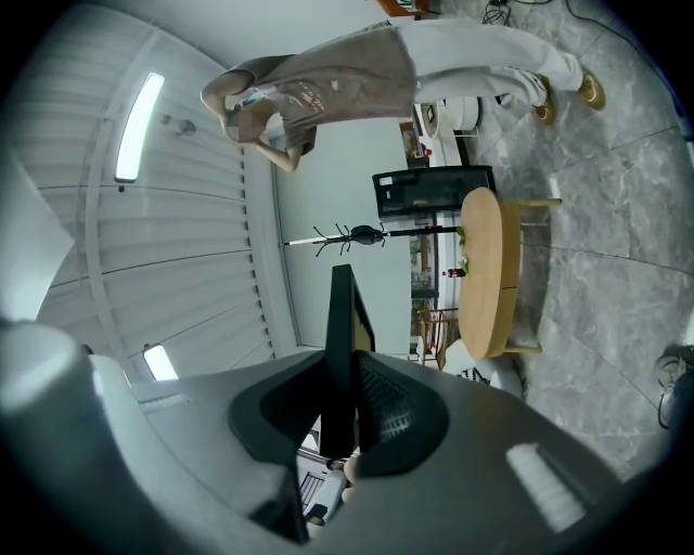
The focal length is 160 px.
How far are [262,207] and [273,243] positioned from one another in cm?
53.6

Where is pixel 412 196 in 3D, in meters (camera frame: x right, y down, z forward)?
(0.565, -0.643, 1.217)

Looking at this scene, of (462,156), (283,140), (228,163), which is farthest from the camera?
(283,140)

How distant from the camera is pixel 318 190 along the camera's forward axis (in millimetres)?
2003

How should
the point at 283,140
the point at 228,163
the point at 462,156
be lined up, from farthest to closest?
the point at 283,140 → the point at 228,163 → the point at 462,156

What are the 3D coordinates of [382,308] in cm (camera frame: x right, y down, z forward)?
(50.3, 44.4, 209.6)

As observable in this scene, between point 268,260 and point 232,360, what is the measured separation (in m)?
1.426

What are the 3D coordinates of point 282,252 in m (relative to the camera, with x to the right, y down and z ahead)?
(-0.919, -0.340, 2.350)

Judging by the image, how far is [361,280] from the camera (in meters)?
2.102

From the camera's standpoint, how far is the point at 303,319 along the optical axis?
2.525 metres

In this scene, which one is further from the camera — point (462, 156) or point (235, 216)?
point (235, 216)

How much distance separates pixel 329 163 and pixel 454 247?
1.826m

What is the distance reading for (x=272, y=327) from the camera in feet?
7.720

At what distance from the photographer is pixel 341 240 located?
155.6 cm

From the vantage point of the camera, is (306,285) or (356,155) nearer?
(356,155)

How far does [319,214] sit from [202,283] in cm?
164.3

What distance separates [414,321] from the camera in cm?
212.1

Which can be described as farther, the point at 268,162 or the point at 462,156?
the point at 268,162

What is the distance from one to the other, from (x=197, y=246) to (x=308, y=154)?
181.6 centimetres

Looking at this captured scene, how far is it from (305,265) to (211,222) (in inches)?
52.23

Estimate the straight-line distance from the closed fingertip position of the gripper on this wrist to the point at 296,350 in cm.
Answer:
290.7

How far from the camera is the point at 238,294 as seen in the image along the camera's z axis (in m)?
1.942

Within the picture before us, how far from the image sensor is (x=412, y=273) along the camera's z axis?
1.997m

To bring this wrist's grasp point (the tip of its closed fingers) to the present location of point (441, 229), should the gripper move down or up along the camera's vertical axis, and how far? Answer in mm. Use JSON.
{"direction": "up", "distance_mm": 450}

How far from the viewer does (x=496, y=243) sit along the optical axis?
1.874 feet

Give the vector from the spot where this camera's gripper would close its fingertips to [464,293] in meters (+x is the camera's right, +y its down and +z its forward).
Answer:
(0.856, 0.077, 0.892)

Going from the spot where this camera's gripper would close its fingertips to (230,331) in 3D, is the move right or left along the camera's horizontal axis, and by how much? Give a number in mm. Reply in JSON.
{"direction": "left", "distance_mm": 1422}
